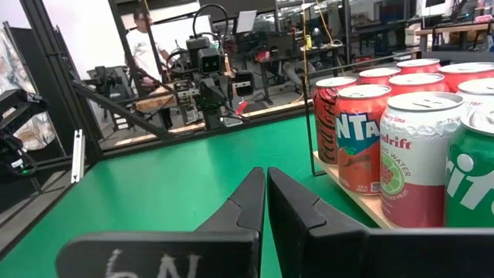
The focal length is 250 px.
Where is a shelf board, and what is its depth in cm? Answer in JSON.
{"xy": [367, 201], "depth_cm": 28.4}
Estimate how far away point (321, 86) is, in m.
0.35
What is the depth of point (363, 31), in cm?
365.3
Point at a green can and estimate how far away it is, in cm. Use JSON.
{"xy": [468, 209], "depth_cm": 16.1}
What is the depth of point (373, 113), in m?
0.25
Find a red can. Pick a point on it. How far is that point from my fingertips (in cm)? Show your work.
Where the fingertips would meet: pixel (269, 180), depth ≈ 10.9 cm
Red can: pixel (328, 86), depth ≈ 33.9 cm
Ahead = object depth - fingertip depth = 33.9 - 10.9 = 23.0 cm
Right of the fingertips ≈ 10.2 cm
Down from the fingertips ≈ -8.9 cm
Total distance = sqrt(ahead^2 + right^2 + down^2) = sqrt(23.0^2 + 10.2^2 + (-8.9)^2) = 26.7 cm
